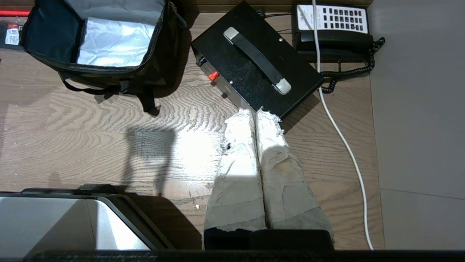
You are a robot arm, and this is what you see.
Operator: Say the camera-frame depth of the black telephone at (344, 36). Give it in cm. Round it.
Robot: 62 centimetres.
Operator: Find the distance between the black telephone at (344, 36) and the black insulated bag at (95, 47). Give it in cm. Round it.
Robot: 71 centimetres.
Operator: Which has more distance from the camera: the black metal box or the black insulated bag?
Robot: The black insulated bag.
